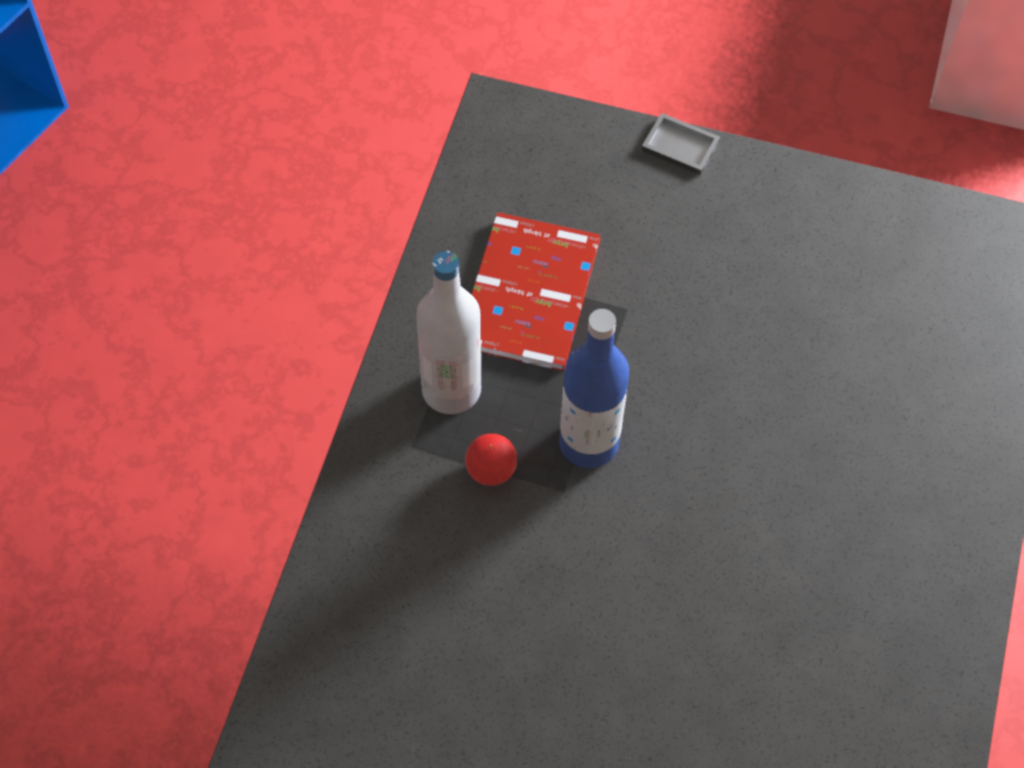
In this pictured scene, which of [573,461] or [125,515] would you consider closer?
[573,461]

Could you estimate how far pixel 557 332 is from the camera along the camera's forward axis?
2.237 meters

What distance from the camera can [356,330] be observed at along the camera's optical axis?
2.971 metres

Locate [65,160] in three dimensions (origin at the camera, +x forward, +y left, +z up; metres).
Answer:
(3.137, 0.818, 0.410)

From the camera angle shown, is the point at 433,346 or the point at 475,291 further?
the point at 475,291

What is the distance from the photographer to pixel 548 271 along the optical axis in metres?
2.282

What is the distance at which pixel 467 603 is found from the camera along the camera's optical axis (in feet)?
6.802

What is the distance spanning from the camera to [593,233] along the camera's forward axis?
2311mm

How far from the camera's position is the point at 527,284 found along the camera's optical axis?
2272mm

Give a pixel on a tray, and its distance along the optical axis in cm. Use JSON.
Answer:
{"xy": [681, 144], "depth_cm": 240.1}

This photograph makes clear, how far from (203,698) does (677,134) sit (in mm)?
1126

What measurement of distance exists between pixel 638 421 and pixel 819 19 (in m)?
1.418

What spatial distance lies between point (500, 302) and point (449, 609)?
0.428 m

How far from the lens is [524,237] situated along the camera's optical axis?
2.307 metres

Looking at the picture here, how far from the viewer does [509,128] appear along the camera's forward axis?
95.08 inches

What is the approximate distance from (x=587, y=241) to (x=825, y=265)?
323 millimetres

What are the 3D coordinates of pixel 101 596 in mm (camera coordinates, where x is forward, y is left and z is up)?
(2731, 655, -339)

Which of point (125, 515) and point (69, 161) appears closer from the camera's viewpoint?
point (125, 515)
